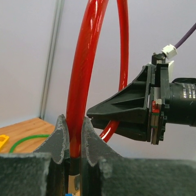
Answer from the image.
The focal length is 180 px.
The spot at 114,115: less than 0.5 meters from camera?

Yes.

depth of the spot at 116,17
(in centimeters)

Around 80.0 centimeters.

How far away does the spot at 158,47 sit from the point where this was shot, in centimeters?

Around 74.2 centimeters.

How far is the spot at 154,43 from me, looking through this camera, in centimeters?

Around 74.5 centimeters.

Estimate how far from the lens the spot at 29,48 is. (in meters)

Around 0.835 meters.

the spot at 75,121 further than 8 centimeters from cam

Yes.

